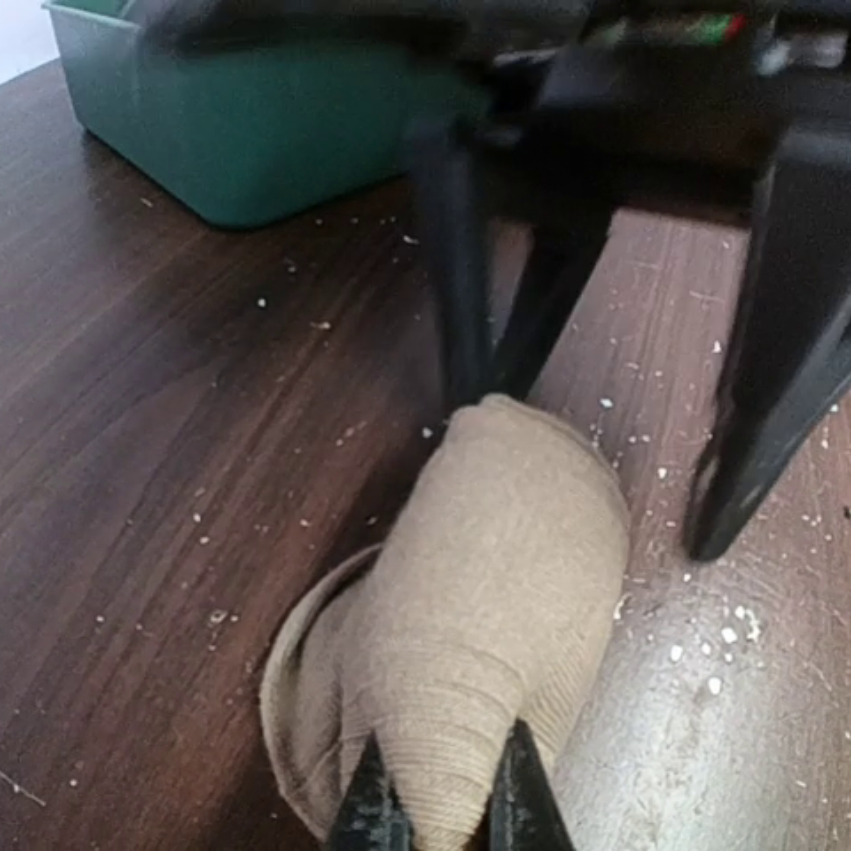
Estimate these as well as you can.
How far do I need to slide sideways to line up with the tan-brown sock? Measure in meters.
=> 0.004 to the right
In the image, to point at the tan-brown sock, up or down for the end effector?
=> up
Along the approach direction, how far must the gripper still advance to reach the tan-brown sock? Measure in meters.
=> 0.005
